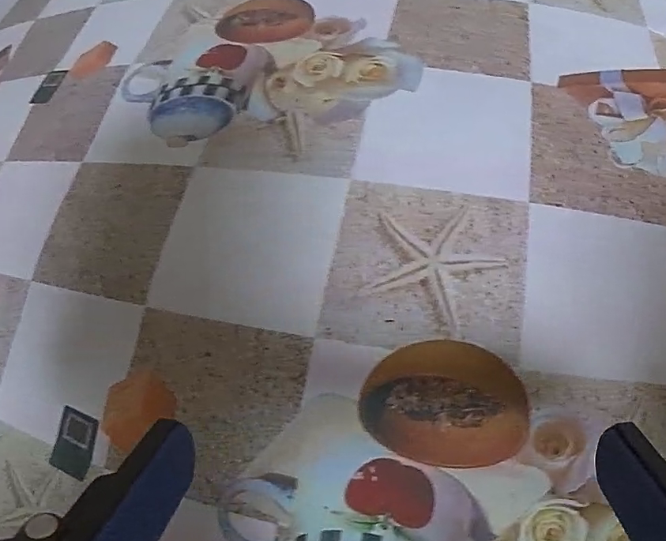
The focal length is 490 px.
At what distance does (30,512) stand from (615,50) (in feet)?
1.075

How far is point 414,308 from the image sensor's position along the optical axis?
0.157m

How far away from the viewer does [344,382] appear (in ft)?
0.495

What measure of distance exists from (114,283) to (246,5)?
0.162m

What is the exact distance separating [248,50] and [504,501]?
0.718 feet

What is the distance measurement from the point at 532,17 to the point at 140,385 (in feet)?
0.780

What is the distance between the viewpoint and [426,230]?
0.550 feet

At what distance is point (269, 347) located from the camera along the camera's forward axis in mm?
159

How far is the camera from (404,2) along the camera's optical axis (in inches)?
8.53

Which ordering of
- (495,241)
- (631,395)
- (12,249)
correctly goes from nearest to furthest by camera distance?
(631,395) < (495,241) < (12,249)

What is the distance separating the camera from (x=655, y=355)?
0.136m

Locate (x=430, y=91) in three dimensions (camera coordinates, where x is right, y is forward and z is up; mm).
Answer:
(40, 191, 75)

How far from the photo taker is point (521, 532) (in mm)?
123

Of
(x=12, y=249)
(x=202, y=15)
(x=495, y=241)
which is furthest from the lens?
(x=202, y=15)

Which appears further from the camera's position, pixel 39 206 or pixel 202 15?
pixel 202 15

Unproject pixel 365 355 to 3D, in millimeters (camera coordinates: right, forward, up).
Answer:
(10, 153, -27)

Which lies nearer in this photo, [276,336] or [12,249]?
[276,336]

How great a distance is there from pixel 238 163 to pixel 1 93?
0.206 m

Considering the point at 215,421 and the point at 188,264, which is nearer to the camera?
the point at 215,421

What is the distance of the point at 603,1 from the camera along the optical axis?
0.667 ft

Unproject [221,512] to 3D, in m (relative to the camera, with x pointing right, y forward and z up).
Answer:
(-0.037, 0.139, -0.077)

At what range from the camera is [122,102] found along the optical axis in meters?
0.219
